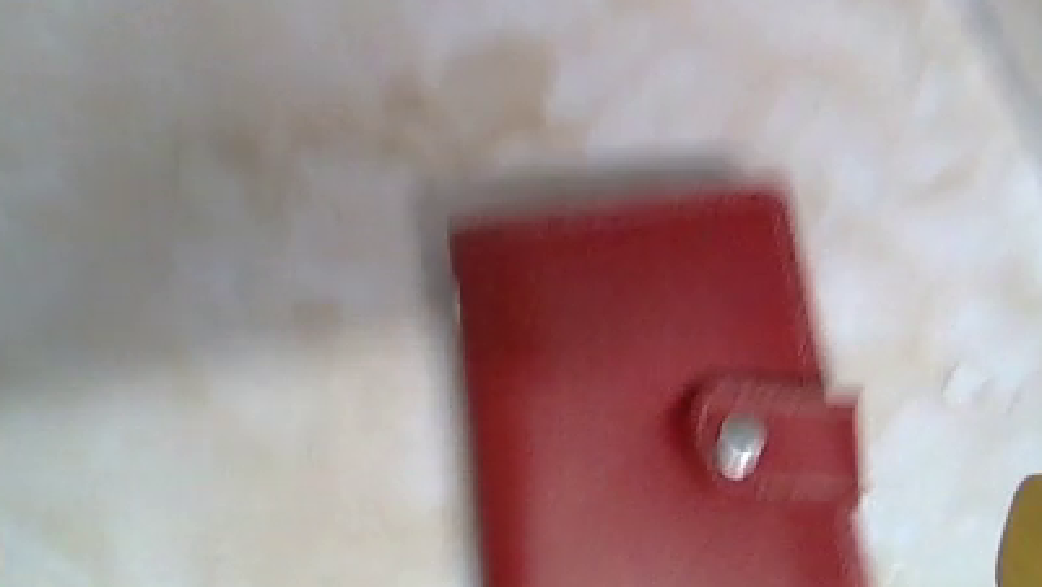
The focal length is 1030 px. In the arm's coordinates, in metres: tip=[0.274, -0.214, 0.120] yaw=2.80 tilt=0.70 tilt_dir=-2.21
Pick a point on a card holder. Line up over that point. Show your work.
Card holder: pixel (661, 463)
Where the gripper would land: (353, 434)
Gap right in the picture ≈ 0.059 m
Gap up in the picture ≈ -0.005 m
Picture right, in the arm's axes = (cos(yaw), sin(yaw)) = (cos(2.80), sin(2.80)) = (-0.942, 0.335)
Picture up, in the arm's axes = (-sin(yaw), cos(yaw)) = (-0.335, -0.942)
Move = gap right * picture right + gap up * picture up = 0.059 * (-0.942, 0.335) + (-0.005) * (-0.335, -0.942) = (-0.054, 0.024) m
New position = tip + move = (0.274, -0.214) + (-0.054, 0.024) = (0.220, -0.190) m
Distance to move = sqrt((-0.054)^2 + 0.024^2) = 0.059 m
Already lined up (within 0.02 m)? 0.059 >= 0.02, so no
